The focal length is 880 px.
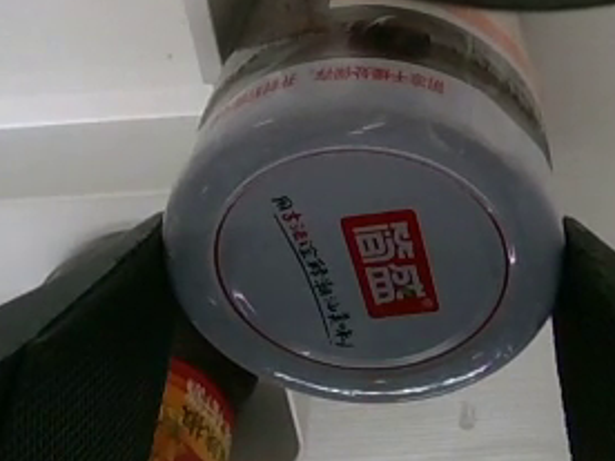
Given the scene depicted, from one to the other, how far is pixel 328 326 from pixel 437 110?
40mm

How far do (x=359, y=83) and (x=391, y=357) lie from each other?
0.046 metres

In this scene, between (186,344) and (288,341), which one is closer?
(288,341)

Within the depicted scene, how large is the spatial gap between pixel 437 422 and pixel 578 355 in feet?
0.617

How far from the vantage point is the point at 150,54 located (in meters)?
0.216

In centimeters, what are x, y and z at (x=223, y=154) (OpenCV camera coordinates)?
(-1.1, -1.1, 12.3)

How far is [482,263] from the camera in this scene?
0.128m

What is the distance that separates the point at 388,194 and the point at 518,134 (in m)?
0.021

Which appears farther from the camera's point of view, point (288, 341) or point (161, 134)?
point (161, 134)

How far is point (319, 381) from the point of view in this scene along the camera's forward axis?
146mm

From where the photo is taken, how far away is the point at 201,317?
0.141m

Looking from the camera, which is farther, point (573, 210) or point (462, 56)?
point (573, 210)

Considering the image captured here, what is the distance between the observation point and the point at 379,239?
12.7cm

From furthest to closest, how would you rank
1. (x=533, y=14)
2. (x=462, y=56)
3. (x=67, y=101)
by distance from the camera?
(x=67, y=101) > (x=533, y=14) > (x=462, y=56)

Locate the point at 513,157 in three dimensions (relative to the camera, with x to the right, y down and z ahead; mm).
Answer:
(29, -10, 119)

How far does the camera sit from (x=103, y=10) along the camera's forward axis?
0.210 meters

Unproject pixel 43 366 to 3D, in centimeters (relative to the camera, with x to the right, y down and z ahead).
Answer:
(-2.7, 1.4, 9.7)

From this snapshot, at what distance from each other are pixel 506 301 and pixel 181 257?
4.9cm

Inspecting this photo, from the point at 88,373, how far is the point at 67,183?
14.4 centimetres

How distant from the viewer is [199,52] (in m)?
0.212

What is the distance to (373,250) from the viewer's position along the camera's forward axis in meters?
0.129

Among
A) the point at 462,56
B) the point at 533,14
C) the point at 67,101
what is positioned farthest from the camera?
the point at 67,101

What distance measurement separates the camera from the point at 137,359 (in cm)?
12.8
